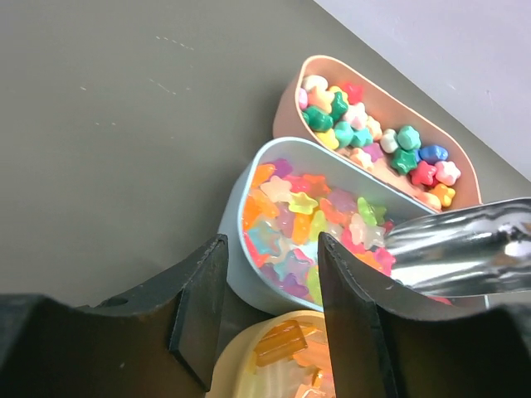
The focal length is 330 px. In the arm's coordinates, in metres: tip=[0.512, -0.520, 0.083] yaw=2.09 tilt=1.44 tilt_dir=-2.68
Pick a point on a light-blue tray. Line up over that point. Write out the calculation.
Light-blue tray: pixel (241, 269)
Going straight down, the gripper lands at: (248, 261)
Gap right in the picture ~ -0.005 m
Gap up in the picture ~ -0.007 m
Picture right, in the arm's axes = (cos(yaw), sin(yaw)) = (cos(2.09), sin(2.09)) = (-0.496, 0.868)
Picture up, in the arm's axes = (-sin(yaw), cos(yaw)) = (-0.868, -0.496)
Move = gap right * picture right + gap up * picture up = -0.005 * (-0.496, 0.868) + (-0.007) * (-0.868, -0.496) = (0.009, -0.001) m
Target = tip + move = (0.512, -0.520) + (0.009, -0.001) = (0.521, -0.521) m
Length of the move = sqrt(0.009**2 + (-0.001)**2) = 0.009 m
Already lined up (within 0.02 m)? 0.009 < 0.02, so yes
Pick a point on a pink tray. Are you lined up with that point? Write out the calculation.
Pink tray: pixel (290, 99)
Going straight down, the gripper lands at: (248, 261)
Gap right in the picture ~ 0.019 m
Gap up in the picture ~ 0.114 m
Picture right, in the arm's axes = (cos(yaw), sin(yaw)) = (cos(2.09), sin(2.09)) = (-0.496, 0.868)
Picture up, in the arm's axes = (-sin(yaw), cos(yaw)) = (-0.868, -0.496)
Move = gap right * picture right + gap up * picture up = 0.019 * (-0.496, 0.868) + 0.114 * (-0.868, -0.496) = (-0.108, -0.040) m
Target = tip + move = (0.512, -0.520) + (-0.108, -0.040) = (0.404, -0.560) m
Length of the move = sqrt((-0.108)**2 + (-0.040)**2) = 0.115 m
Lined up (within 0.02 m)? 0.115 >= 0.02, so no
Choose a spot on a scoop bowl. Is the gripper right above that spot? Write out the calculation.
Scoop bowl: pixel (465, 249)
Going straight down, the gripper lands at: (248, 261)
Gap right in the picture ~ 0.148 m
Gap up in the picture ~ 0.026 m
Picture right, in the arm's axes = (cos(yaw), sin(yaw)) = (cos(2.09), sin(2.09)) = (-0.496, 0.868)
Picture up, in the arm's axes = (-sin(yaw), cos(yaw)) = (-0.868, -0.496)
Move = gap right * picture right + gap up * picture up = 0.148 * (-0.496, 0.868) + 0.026 * (-0.868, -0.496) = (-0.096, 0.116) m
Target = tip + move = (0.512, -0.520) + (-0.096, 0.116) = (0.416, -0.404) m
Length of the move = sqrt((-0.096)**2 + 0.116**2) = 0.151 m
Lined up (within 0.02 m)? 0.151 >= 0.02, so no
